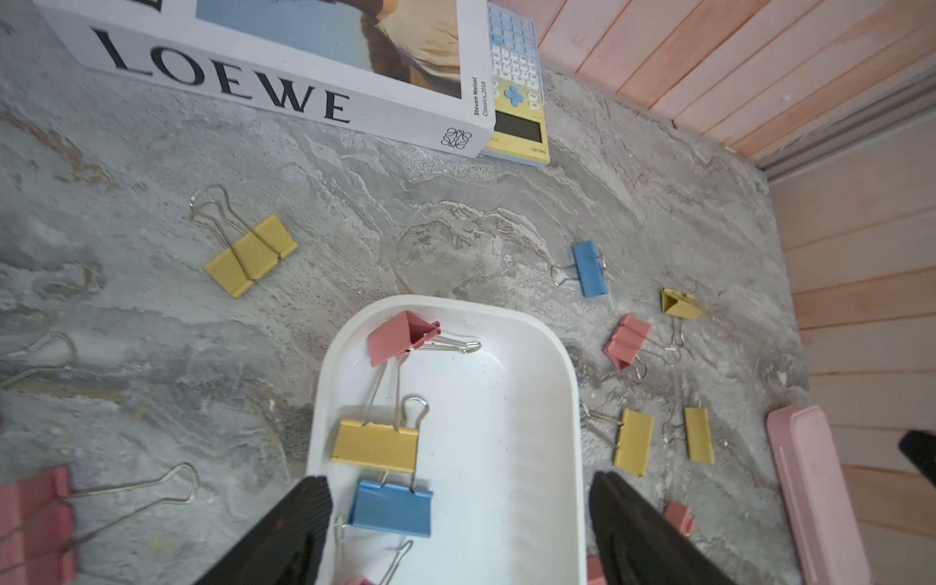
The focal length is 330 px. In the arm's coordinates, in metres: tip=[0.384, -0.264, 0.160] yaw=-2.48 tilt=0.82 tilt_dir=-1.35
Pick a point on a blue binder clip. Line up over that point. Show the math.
Blue binder clip: at (590, 261)
Spot straight below the gripper: (377, 433)
Offset right in the image ≈ 0.195 m
Offset up in the image ≈ 0.138 m
Image right, in the arm's axes = (cos(yaw), sin(yaw)) = (cos(-2.48), sin(-2.48)) = (-0.789, -0.614)
Image up, in the arm's axes = (-sin(yaw), cos(yaw)) = (0.614, -0.789)
Move = offset right × image right + offset up × image up = 0.195 × (-0.789, -0.614) + 0.138 × (0.614, -0.789) = (-0.069, -0.229) m
Target = tip + move = (0.384, -0.264) + (-0.069, -0.229) = (0.315, -0.493) m
Length of the move = √((-0.069)² + (-0.229)²) = 0.239 m
Lined up before moving (within 0.02 m)? 0.239 ≥ 0.02, so no
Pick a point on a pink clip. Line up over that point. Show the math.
Pink clip: at (401, 336)
Spot straight below the gripper: (377, 433)
Offset right in the image ≈ 0.005 m
Offset up in the image ≈ 0.055 m
Image right, in the arm's axes = (cos(yaw), sin(yaw)) = (cos(-2.48), sin(-2.48)) = (-0.789, -0.614)
Image up, in the arm's axes = (-sin(yaw), cos(yaw)) = (0.614, -0.789)
Move = offset right × image right + offset up × image up = 0.005 × (-0.789, -0.614) + 0.055 × (0.614, -0.789) = (0.030, -0.046) m
Target = tip + move = (0.384, -0.264) + (0.030, -0.046) = (0.414, -0.310) m
Length of the move = √(0.030² + (-0.046)²) = 0.055 m
Lined up before moving (within 0.02 m)? 0.055 ≥ 0.02, so no
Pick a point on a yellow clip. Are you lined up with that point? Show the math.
Yellow clip: at (697, 415)
Spot straight below the gripper: (377, 433)
Offset right in the image ≈ 0.329 m
Offset up in the image ≈ 0.000 m
Image right, in the arm's axes = (cos(yaw), sin(yaw)) = (cos(-2.48), sin(-2.48)) = (-0.789, -0.614)
Image up, in the arm's axes = (-sin(yaw), cos(yaw)) = (0.614, -0.789)
Move = offset right × image right + offset up × image up = 0.329 × (-0.789, -0.614) + 0.000 × (0.614, -0.789) = (-0.260, -0.202) m
Target = tip + move = (0.384, -0.264) + (-0.260, -0.202) = (0.124, -0.466) m
Length of the move = √((-0.260)² + (-0.202)²) = 0.329 m
Lined up (within 0.02 m)? 0.329 ≥ 0.02, so no
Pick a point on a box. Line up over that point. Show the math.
Box: at (391, 76)
Spot straight below the gripper: (377, 433)
Offset right in the image ≈ -0.009 m (measured in the arm's xy plane; from this camera angle, the point appears right of the landing spot)
Offset up in the image ≈ 0.231 m
Image right, in the arm's axes = (cos(yaw), sin(yaw)) = (cos(-2.48), sin(-2.48)) = (-0.789, -0.614)
Image up, in the arm's axes = (-sin(yaw), cos(yaw)) = (0.614, -0.789)
Move = offset right × image right + offset up × image up = -0.009 × (-0.789, -0.614) + 0.231 × (0.614, -0.789) = (0.149, -0.177) m
Target = tip + move = (0.384, -0.264) + (0.149, -0.177) = (0.533, -0.441) m
Length of the move = √(0.149² + (-0.177)²) = 0.231 m
Lined up before moving (within 0.02 m)? 0.231 ≥ 0.02, so no
